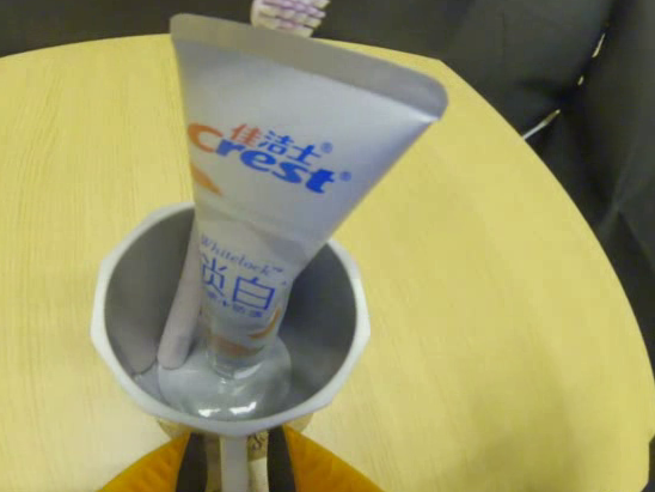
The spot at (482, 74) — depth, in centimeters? It's about 63.0 cm away.
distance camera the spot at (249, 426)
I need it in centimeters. It's about 9.8 cm away.
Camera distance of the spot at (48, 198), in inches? The depth is 8.9 in.
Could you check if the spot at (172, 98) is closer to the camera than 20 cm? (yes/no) No.
